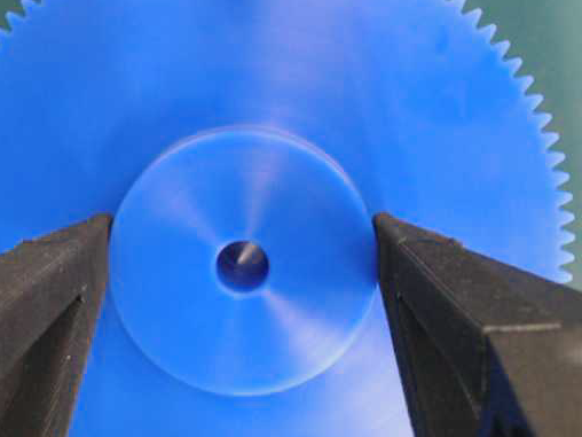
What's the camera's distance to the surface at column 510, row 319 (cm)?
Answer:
Roughly 10.3 centimeters.
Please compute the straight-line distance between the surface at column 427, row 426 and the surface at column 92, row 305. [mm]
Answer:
About 71 millimeters.
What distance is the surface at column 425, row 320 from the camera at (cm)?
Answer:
Around 12.8 centimeters.
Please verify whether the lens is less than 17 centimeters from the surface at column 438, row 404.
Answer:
Yes.
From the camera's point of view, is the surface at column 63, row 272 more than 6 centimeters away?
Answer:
Yes.
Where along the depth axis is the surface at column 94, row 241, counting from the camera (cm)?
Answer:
14.6 centimeters.
